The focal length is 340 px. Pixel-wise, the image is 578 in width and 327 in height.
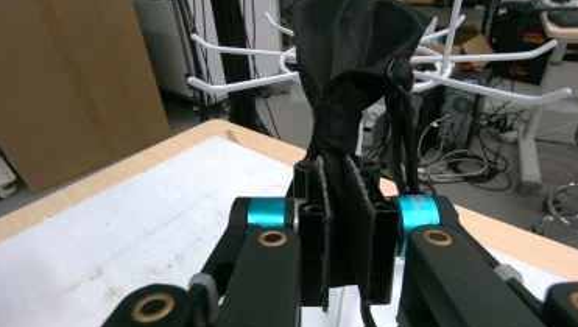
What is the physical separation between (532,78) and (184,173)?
2.580m

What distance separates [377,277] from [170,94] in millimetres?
2593

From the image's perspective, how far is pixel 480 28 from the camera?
2524 mm

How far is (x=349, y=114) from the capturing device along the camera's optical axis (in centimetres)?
9.4

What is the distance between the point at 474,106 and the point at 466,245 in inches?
64.86

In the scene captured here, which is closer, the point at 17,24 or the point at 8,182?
the point at 17,24

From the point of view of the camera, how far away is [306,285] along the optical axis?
0.082 meters

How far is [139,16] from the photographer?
7.380ft

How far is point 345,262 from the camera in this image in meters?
0.091

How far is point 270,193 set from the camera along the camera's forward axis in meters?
0.434

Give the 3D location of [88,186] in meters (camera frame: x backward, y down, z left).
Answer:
(-0.513, 0.034, 0.301)

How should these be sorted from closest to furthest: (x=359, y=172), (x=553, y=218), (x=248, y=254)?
(x=248, y=254)
(x=359, y=172)
(x=553, y=218)

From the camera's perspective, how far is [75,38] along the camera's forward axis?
1604 millimetres

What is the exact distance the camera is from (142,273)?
1.122ft

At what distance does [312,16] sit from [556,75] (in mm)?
1718

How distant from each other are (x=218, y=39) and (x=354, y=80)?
3.979 feet

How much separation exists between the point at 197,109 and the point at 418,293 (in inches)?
91.74

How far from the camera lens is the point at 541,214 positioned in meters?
1.259

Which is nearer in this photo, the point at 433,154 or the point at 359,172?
the point at 359,172

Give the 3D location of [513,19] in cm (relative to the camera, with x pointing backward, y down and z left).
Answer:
(-220.5, -95.4, -148.5)

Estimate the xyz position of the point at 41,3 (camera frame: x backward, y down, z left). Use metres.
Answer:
(-1.474, -0.676, 1.048)

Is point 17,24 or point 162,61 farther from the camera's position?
point 162,61

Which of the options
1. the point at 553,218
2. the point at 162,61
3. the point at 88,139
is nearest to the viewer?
the point at 553,218
